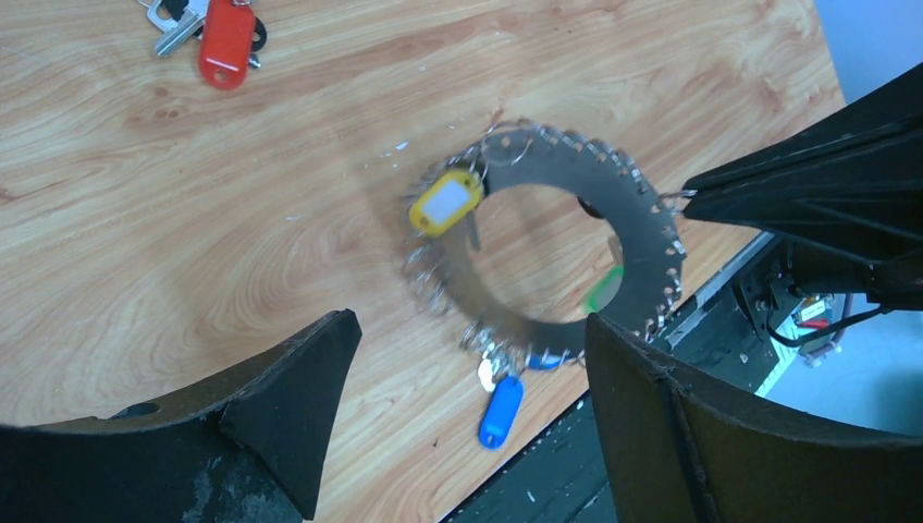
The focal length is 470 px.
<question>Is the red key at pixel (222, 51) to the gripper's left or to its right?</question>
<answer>Left, as far as I can tell.</answer>
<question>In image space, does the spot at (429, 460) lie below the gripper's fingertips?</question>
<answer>Yes.</answer>
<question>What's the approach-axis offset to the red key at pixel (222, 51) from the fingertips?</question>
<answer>Estimated 0.150 m.</answer>
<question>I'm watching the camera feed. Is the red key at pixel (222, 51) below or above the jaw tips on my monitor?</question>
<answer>The red key at pixel (222, 51) appears above the jaw tips in the image.</answer>
